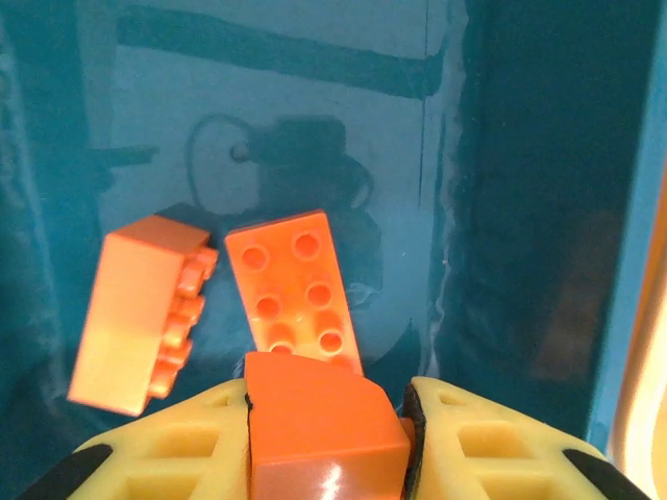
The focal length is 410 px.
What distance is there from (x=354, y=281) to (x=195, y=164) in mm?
63

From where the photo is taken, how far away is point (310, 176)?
0.130m

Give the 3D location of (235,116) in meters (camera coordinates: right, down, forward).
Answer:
(-0.028, -0.041, 0.124)

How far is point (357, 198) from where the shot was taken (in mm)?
132

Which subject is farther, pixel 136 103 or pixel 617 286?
pixel 136 103

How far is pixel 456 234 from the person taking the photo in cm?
13.4

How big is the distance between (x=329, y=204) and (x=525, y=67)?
6.6 cm

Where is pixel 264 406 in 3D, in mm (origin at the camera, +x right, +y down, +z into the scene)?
(-12, 30, 77)

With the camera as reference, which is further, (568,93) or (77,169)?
(77,169)

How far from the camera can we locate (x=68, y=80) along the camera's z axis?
0.387ft

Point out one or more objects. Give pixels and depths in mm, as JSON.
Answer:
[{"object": "orange brick", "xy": [323, 427], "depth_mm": 74}]

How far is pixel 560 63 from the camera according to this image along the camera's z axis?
95 millimetres

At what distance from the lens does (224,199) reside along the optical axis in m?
0.130

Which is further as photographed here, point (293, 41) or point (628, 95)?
point (293, 41)

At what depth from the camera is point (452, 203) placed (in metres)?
0.132

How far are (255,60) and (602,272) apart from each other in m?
0.106

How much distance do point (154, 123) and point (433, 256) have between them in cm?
9.7

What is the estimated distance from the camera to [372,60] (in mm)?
123
